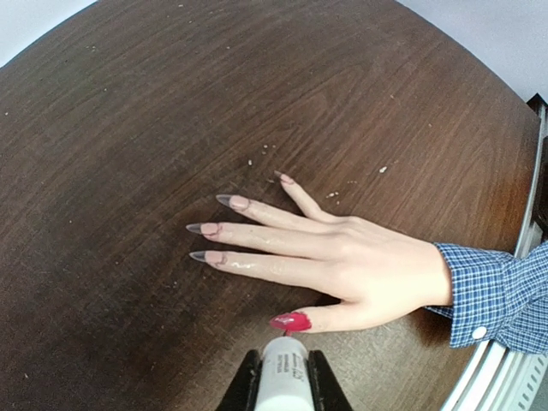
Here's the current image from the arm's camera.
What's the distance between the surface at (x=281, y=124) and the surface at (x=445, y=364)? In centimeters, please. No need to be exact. approximately 27 cm
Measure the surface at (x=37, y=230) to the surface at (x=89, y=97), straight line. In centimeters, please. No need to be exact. approximately 15 cm
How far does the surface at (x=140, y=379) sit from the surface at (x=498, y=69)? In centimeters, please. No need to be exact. approximately 66 cm
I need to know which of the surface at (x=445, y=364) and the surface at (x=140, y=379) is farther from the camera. the surface at (x=445, y=364)
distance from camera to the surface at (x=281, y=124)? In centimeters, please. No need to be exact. approximately 26 cm
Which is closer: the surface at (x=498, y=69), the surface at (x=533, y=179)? the surface at (x=533, y=179)
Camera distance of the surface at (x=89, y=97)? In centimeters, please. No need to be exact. approximately 25 cm
